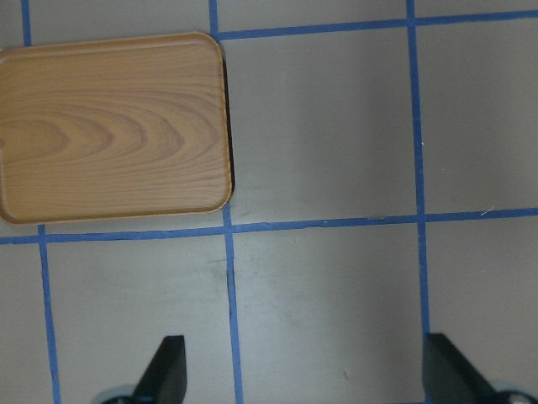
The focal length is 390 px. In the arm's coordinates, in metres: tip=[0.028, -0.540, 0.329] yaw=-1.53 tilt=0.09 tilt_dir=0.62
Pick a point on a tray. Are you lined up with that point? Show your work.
Tray: pixel (114, 128)
Spot straight below the gripper: (294, 239)
Offset right in the image ≈ -0.226 m
Offset up in the image ≈ 0.143 m
Image right, in the arm's axes = (cos(yaw), sin(yaw)) = (cos(-1.53), sin(-1.53)) = (0.041, -0.999)
Image up, in the arm's axes = (-sin(yaw), cos(yaw)) = (0.999, 0.041)
Move = offset right × image right + offset up × image up = -0.226 × (0.041, -0.999) + 0.143 × (0.999, 0.041) = (0.134, 0.232) m
New position = tip + move = (0.028, -0.540) + (0.134, 0.232) = (0.162, -0.308) m
Distance to move = √(0.134² + 0.232²) = 0.268 m
Lined up (within 0.02 m)? 0.268 ≥ 0.02, so no
